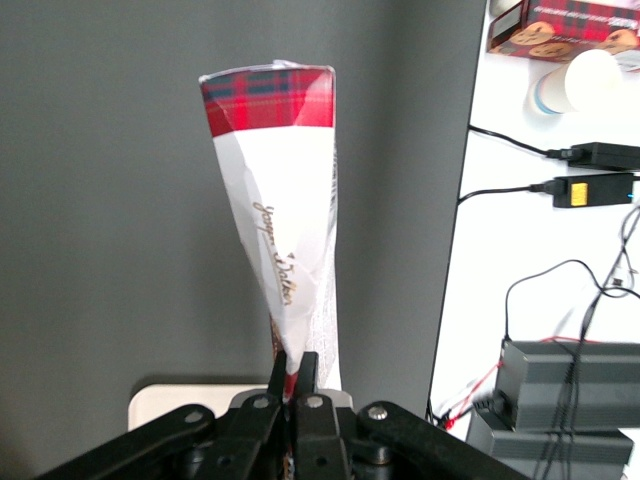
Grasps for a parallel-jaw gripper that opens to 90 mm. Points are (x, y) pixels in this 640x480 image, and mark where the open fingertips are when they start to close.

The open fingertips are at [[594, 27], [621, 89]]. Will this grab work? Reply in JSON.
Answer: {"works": false, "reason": "misses"}

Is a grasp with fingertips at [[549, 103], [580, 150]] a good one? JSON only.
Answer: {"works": false, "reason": "finger_hits_object"}

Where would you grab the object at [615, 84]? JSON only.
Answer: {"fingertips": [[554, 59], [593, 110]]}

